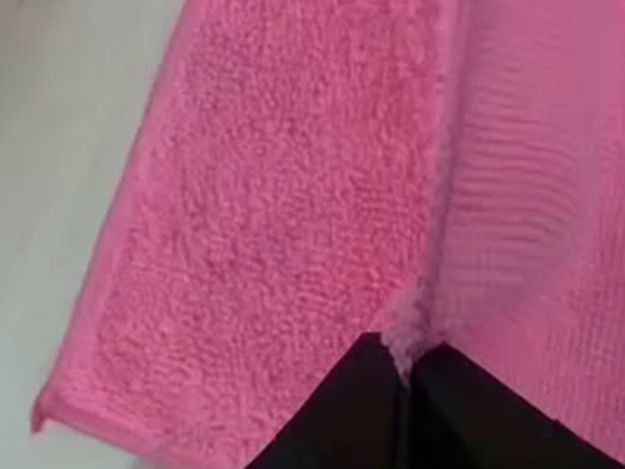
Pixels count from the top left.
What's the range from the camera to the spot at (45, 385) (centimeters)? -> 17.5 cm
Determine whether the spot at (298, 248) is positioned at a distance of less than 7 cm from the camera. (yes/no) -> No
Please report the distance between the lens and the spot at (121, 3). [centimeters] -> 18.0 cm
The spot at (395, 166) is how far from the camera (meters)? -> 0.161 m
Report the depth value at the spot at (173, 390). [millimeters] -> 169 mm
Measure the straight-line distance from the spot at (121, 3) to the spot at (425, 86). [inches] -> 3.0 in
